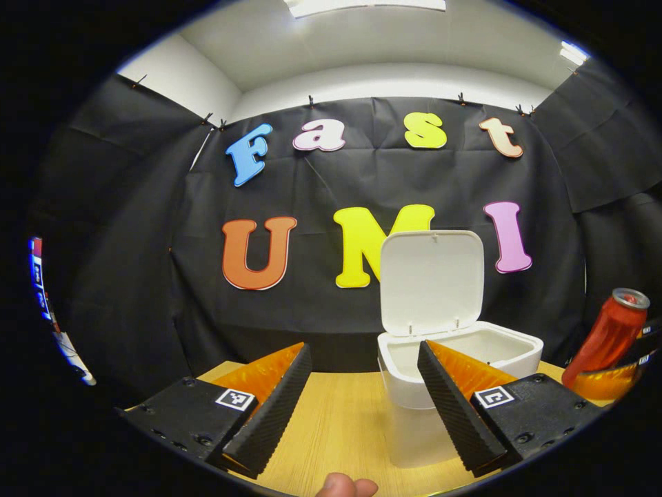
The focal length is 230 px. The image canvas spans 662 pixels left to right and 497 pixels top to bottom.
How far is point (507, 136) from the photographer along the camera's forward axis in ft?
2.091

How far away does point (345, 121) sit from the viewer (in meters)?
0.800

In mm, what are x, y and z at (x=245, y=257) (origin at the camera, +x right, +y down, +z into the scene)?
(-305, 33, 744)

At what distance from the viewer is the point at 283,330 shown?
2.232 ft

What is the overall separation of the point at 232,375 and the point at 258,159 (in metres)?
0.906

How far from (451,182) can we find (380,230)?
13.47 inches

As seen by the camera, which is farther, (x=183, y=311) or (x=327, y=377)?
(x=183, y=311)

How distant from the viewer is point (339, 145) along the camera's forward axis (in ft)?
2.563

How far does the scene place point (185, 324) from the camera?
674mm

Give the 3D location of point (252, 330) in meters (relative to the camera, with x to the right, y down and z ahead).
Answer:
(-0.284, 0.321, 0.691)

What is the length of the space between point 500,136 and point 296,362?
1142 millimetres

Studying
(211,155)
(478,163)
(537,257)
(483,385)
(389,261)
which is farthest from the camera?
(211,155)

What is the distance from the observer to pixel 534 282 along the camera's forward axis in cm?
52.7

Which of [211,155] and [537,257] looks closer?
[537,257]

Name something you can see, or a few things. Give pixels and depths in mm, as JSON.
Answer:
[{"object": "bin", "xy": [433, 286], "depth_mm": 311}]

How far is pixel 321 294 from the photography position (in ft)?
2.269

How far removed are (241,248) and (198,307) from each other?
316 millimetres

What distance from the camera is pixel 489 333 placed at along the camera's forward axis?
258mm
